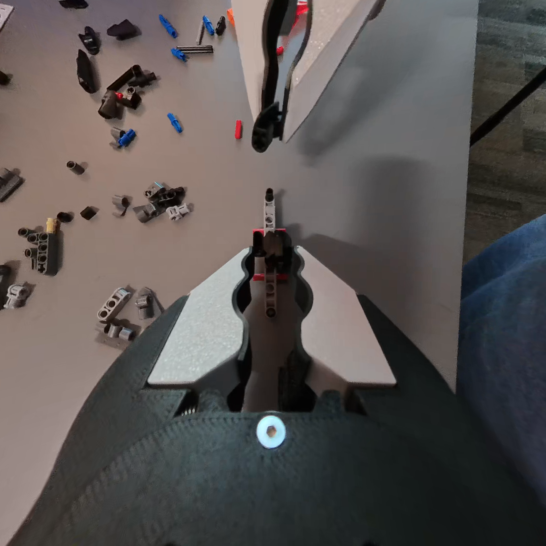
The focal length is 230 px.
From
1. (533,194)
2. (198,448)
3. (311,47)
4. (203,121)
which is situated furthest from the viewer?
(533,194)

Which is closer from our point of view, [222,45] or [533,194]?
[222,45]

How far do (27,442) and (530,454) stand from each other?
284 mm

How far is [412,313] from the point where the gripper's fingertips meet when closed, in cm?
10.7

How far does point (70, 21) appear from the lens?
0.212 m

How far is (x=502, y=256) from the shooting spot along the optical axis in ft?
0.693

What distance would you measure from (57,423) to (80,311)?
0.070 meters

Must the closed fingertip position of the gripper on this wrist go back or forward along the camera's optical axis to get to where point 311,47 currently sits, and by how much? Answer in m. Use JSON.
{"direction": "back", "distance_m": 0.063}

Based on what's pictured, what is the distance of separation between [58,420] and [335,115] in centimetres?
29.8

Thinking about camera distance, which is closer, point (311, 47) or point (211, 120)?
point (311, 47)

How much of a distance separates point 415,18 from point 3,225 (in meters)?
0.392

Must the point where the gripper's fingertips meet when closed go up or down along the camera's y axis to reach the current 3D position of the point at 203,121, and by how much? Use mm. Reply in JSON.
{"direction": "up", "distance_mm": 110}

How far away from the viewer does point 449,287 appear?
0.163 m

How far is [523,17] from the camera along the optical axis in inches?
58.15

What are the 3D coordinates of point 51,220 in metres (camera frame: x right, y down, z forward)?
(-0.162, -0.039, 0.168)

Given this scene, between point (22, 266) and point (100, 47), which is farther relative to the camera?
point (100, 47)

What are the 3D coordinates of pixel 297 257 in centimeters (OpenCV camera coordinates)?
(1.3, -0.8, 12.1)

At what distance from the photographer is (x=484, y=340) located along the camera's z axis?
5.87 inches

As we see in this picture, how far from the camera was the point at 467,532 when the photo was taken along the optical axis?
0.037m

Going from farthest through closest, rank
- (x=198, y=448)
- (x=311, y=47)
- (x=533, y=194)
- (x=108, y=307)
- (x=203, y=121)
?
(x=533, y=194) > (x=203, y=121) > (x=108, y=307) > (x=311, y=47) > (x=198, y=448)

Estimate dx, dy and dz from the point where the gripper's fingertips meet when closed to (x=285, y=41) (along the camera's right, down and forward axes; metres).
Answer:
(0.011, -0.193, 0.055)

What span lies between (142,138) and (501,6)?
2642mm

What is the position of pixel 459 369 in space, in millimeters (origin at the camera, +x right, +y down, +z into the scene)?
(131, 67, 161)

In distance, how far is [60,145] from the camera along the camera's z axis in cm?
18.6

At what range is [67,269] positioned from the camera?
0.545 ft

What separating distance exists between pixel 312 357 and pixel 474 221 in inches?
64.57

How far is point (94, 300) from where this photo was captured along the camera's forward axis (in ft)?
0.531
